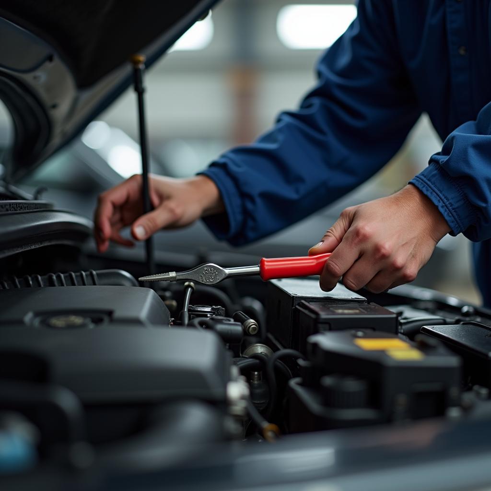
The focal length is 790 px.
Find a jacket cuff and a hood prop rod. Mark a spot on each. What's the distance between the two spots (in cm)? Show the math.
Jacket cuff: pixel (230, 203), depth ≈ 123.0 cm
Hood prop rod: pixel (144, 148), depth ≈ 117.5 cm
Difference in the image plane ≈ 14.9 cm
Depth difference = 123.0 - 117.5 = 5.5 cm
Distance = sqrt(difference in the image plane^2 + depth difference^2) = sqrt(14.9^2 + 5.5^2) = 15.9 cm
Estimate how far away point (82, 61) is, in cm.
117.4
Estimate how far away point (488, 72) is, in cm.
112.9
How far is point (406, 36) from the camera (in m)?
1.21
